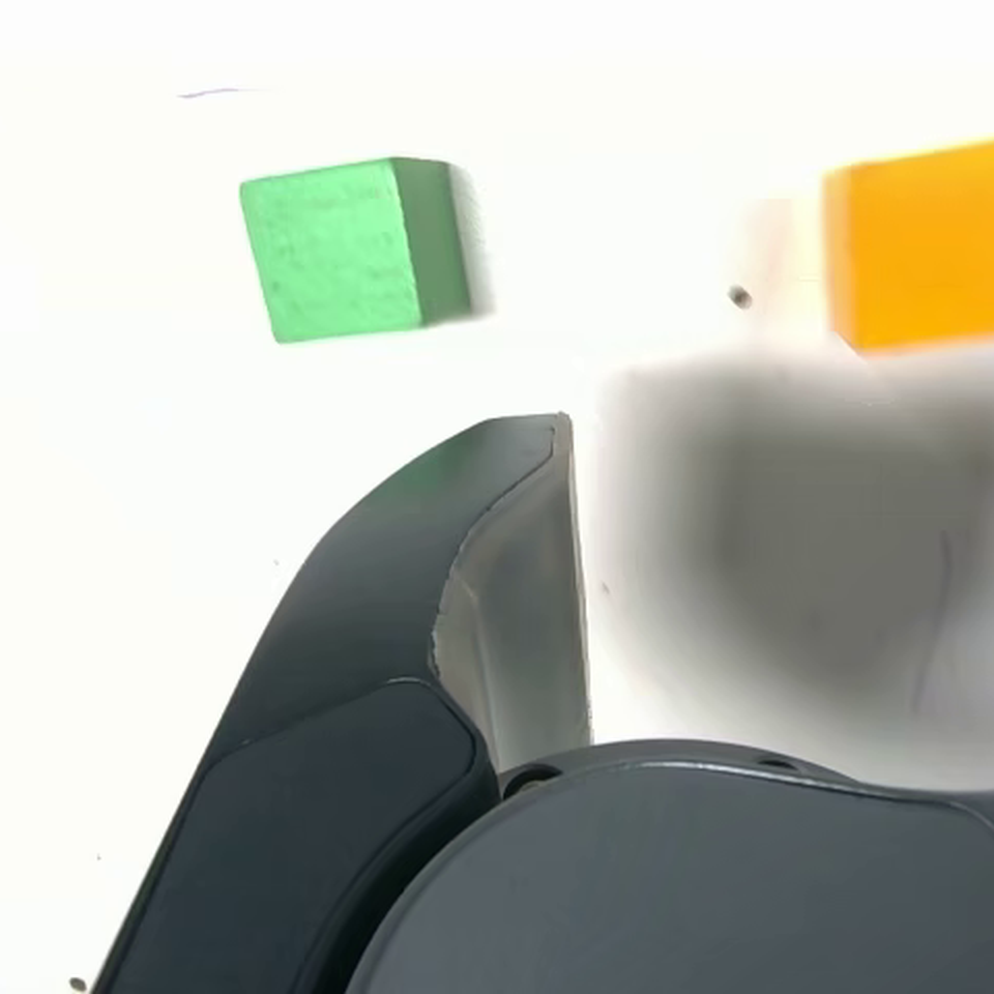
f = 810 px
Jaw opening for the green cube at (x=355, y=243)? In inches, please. Best guess: 2.1 inches.
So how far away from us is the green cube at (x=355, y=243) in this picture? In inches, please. 7.5 inches from the camera.
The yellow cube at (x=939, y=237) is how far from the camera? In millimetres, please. Maybe 167 millimetres.
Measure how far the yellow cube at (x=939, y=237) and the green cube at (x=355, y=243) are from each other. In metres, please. Around 0.129 metres, point to point.
